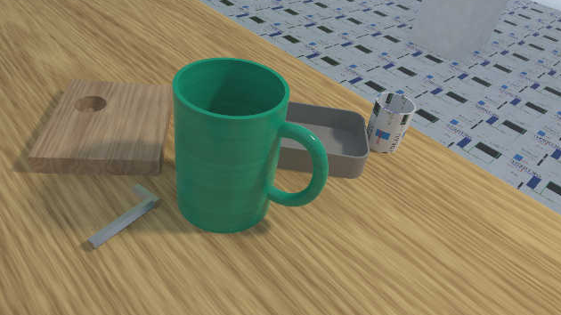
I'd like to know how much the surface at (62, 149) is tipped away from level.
0 deg
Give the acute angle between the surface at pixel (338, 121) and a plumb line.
0 deg
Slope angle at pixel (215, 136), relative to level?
90 deg
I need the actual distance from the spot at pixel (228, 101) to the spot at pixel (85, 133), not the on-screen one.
12.3 cm
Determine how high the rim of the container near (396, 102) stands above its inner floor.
3.9 cm
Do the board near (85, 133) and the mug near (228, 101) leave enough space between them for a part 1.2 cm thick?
yes
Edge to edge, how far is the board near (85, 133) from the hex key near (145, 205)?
1.5 cm
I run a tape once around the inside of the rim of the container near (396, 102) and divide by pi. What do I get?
3.4 cm
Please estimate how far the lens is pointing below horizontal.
40 deg
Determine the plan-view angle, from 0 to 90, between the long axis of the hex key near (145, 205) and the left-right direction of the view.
55 deg
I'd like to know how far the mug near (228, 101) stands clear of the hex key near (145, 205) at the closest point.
1.0 cm
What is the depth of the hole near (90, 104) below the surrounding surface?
1.3 cm
